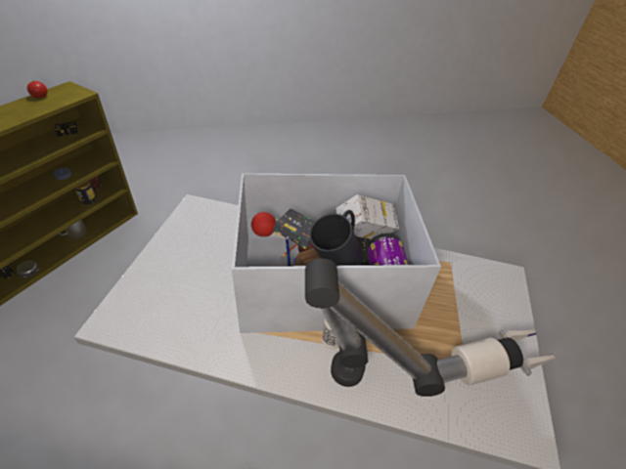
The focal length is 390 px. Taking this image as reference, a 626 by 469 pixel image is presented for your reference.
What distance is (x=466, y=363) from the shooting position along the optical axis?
71.5 cm

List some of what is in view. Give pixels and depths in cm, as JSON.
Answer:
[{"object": "box", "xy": [294, 228], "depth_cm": 89.6}, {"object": "mug", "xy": [335, 236], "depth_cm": 89.4}]

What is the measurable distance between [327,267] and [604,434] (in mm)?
1609

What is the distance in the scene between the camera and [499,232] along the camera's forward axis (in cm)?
232.6

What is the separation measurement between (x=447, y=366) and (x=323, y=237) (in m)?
0.36

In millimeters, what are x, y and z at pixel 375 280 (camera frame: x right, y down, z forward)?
(123, 92, 779)

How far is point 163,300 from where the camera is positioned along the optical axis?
3.051 ft

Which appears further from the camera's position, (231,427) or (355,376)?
(231,427)

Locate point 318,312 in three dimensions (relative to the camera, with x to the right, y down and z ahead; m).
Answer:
(0.012, 0.166, 0.842)

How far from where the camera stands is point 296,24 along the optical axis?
2617 mm

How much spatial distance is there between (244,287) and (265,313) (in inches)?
3.80

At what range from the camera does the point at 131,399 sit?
1510mm

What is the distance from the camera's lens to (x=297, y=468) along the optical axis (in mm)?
1376

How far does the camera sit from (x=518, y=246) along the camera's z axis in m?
2.25

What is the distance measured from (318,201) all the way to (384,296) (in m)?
0.32

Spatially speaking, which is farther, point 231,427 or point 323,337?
point 231,427

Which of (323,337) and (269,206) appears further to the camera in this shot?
(269,206)

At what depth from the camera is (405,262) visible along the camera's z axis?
85.1 cm
